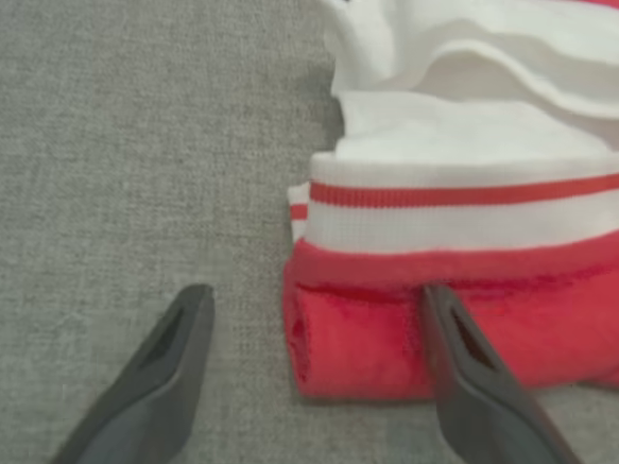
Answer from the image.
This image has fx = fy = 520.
(1) Depth to the surface at (273,308), please. Use cm. Use a full sentence.
Solution: The camera is separated from the surface at (273,308) by 11 centimetres.
(2) What's the as-the-crow-flies distance from the surface at (85,171) to the surface at (389,36) in cm? Use a full sentence.
Solution: As the crow flies, the surface at (85,171) to the surface at (389,36) is 8 centimetres.
(3) Kindly provide the distance between the surface at (273,308) and the surface at (135,116). Use cm. Use a full sentence.
Solution: The segment joining the surface at (273,308) and the surface at (135,116) has a length of 6 centimetres.
(4) Is it the surface at (135,116) or the surface at (160,422) that's farther from the camera? Use a full sentence.
Solution: When the surface at (135,116) and the surface at (160,422) are compared by camera distance, the farther is the surface at (135,116).
(5) What distance separates the surface at (389,36) from the camera in cm? Tell me briefly.
Solution: The surface at (389,36) is at a depth of 12 centimetres.
(6) Need depth of the surface at (85,171) from the camera. Use cm. Use a full sentence.
Solution: From where the picture was taken, the surface at (85,171) is about 12 centimetres away.
(7) what depth is the surface at (95,140) at
Use cm. Use a full sentence.
Solution: From the lens, the surface at (95,140) is about 12 centimetres away.
(8) Please tell me the depth of the surface at (533,227) as seen from the camera. Use cm. Use a full sentence.
Solution: The surface at (533,227) appears at a camera distance of 11 centimetres.
